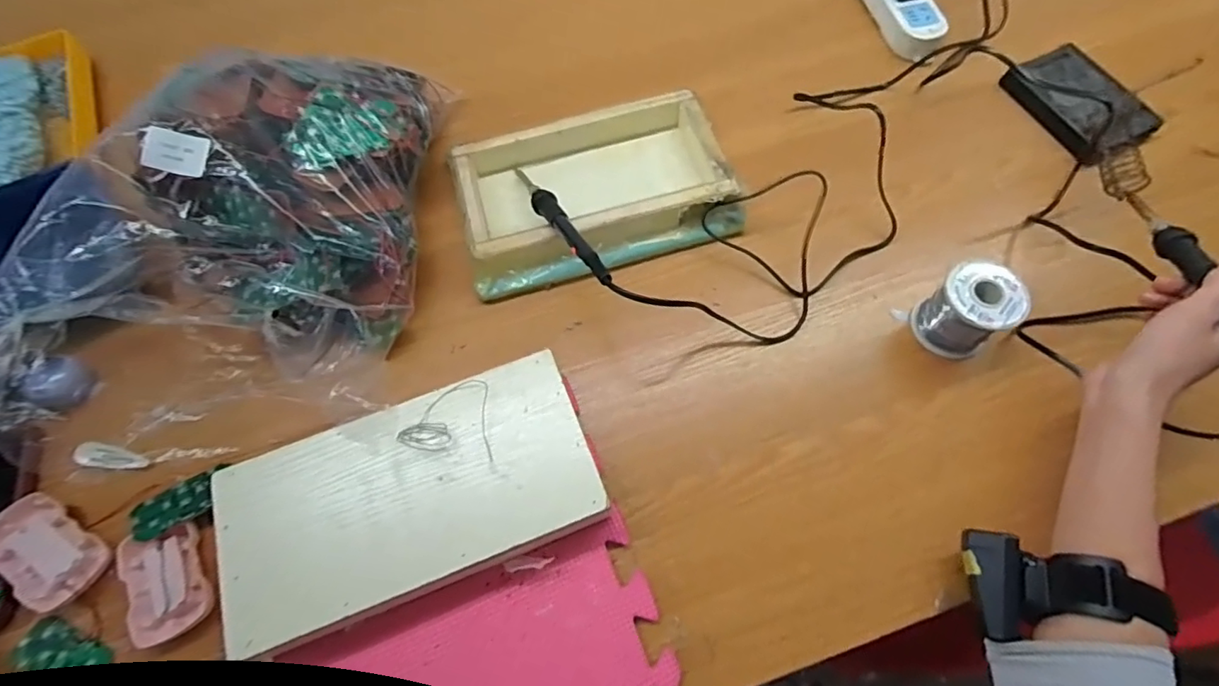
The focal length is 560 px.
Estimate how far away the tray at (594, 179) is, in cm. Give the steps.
Edge pixels: (462, 214), (721, 146)
Physical span ≈ 25.8 cm
Span in pixels = √((721 - 462)² + (214 - 146)²) = 268 px
Depth = focal length × physical span / span in pixels = 560 × 25.8 / 268 = 53.9 cm
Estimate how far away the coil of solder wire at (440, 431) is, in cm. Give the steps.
Edge pixels: (396, 436), (489, 436)
Physical span ≈ 7.0 cm
Span in pixels = 489 - 396 = 93 px
Depth = focal length × physical span / span in pixels = 560 × 7.0 / 93 = 42.2 cm
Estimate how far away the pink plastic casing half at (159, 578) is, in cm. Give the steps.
Edge pixels: (130, 535), (156, 646)
Physical span ≈ 8.5 cm
Span in pixels = √((156 - 130)² + (646 - 535)²) = 114 px
Depth = focal length × physical span / span in pixels = 560 × 8.5 / 114 = 41.8 cm
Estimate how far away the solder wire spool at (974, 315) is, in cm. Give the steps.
Edge pixels: (919, 343), (1017, 275)
Physical span ≈ 9.9 cm
Span in pixels = √((1017 - 919)² + (343 - 275)²) = 119 px
Depth = focal length × physical span / span in pixels = 560 × 9.9 / 119 = 46.6 cm
